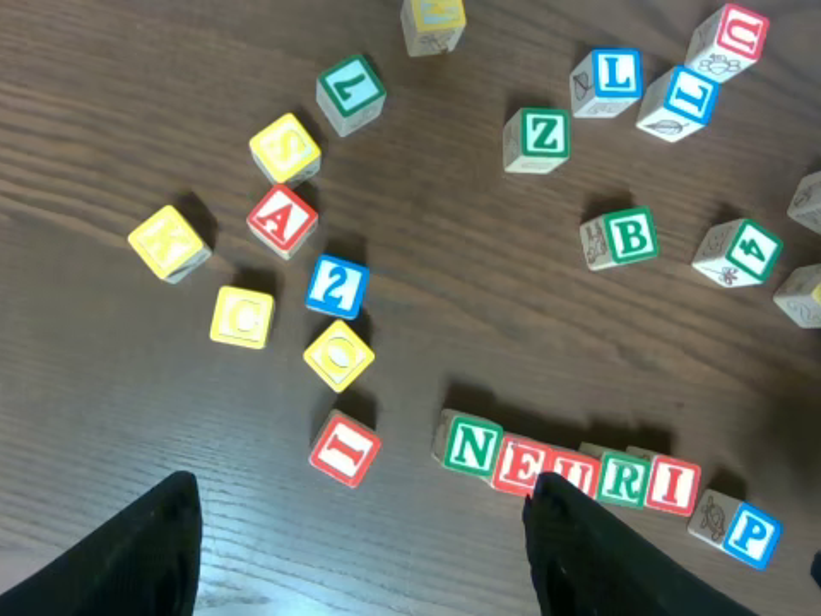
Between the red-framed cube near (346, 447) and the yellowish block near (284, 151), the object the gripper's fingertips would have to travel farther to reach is the yellowish block.
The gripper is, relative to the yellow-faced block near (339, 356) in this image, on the right.
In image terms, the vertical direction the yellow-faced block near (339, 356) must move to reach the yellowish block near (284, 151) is up.
